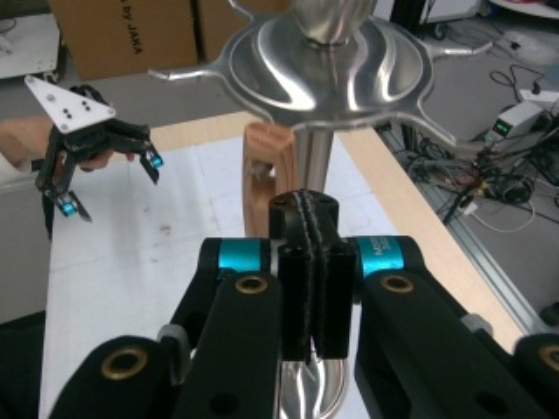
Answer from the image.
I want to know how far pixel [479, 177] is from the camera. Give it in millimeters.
1498
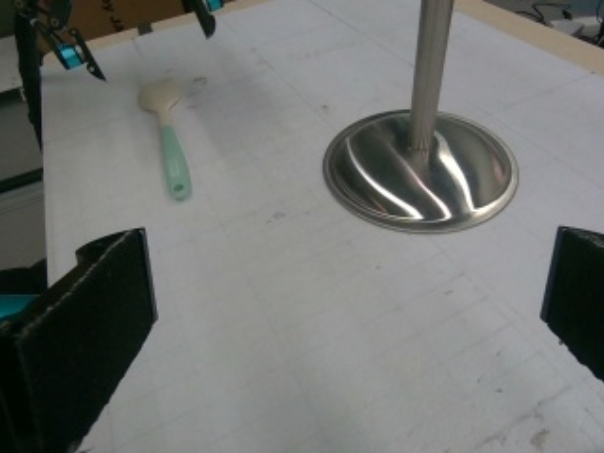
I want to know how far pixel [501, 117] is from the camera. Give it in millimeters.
355
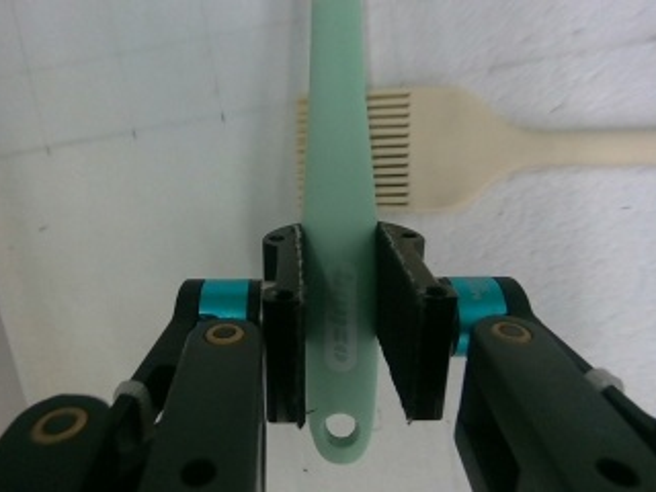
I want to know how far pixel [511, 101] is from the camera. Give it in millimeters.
120
